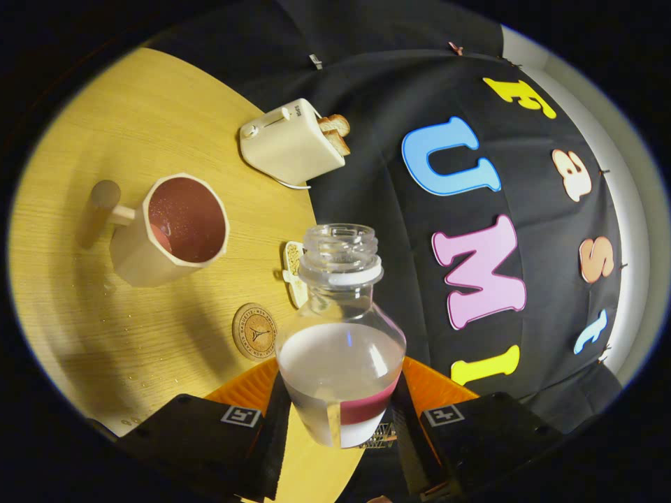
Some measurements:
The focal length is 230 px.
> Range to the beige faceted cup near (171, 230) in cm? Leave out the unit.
19.5
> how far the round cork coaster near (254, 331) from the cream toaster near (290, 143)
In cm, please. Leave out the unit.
36.0
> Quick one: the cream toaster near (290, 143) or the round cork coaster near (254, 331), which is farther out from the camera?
cream toaster
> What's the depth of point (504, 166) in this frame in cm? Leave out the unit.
57.3
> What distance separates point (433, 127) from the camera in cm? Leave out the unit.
62.9
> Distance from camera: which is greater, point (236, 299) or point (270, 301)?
point (270, 301)
